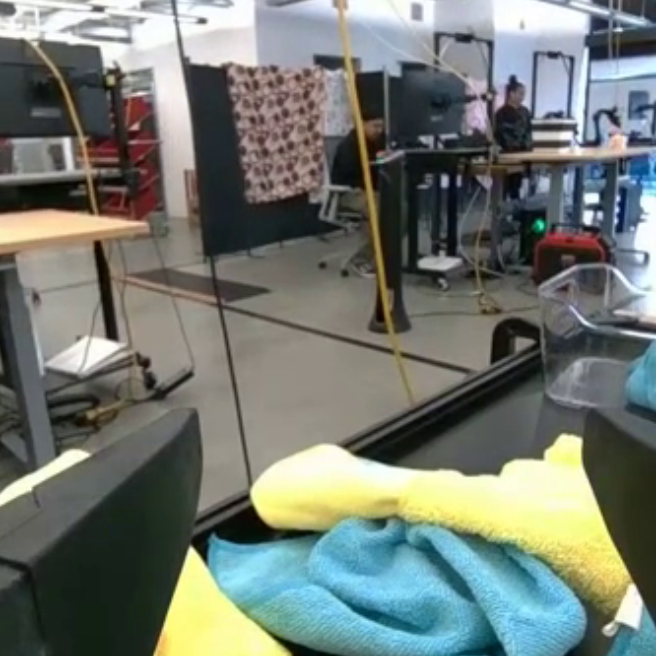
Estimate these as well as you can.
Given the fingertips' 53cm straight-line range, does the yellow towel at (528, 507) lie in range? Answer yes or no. Yes
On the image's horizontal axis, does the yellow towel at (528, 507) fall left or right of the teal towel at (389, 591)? Right
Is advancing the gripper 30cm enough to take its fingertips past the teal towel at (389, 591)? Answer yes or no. Yes
